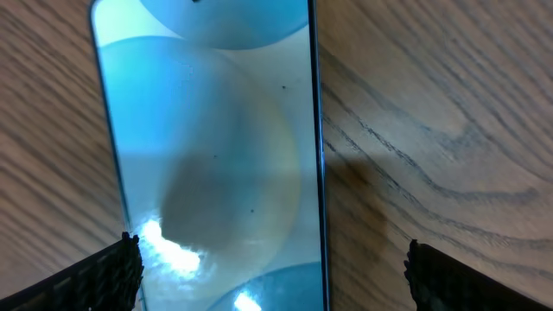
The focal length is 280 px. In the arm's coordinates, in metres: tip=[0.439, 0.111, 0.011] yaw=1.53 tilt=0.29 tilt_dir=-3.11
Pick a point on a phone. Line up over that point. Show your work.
Phone: at (208, 63)
Where the gripper would land: (275, 234)
Error right in the picture ≈ -0.025 m
Error up in the picture ≈ 0.065 m
Picture right, in the arm's axes = (cos(yaw), sin(yaw)) = (cos(1.53), sin(1.53)) = (0.041, 0.999)
Picture up, in the arm's axes = (-sin(yaw), cos(yaw)) = (-0.999, 0.041)
Move = error right · picture right + error up · picture up = -0.025 · (0.041, 0.999) + 0.065 · (-0.999, 0.041) = (-0.066, -0.022) m
Target = tip + move = (0.439, 0.111) + (-0.066, -0.022) = (0.373, 0.089) m
Distance to move = √((-0.066)² + (-0.022)²) = 0.070 m
Lined up before moving (within 0.02 m)? 0.070 ≥ 0.02, so no
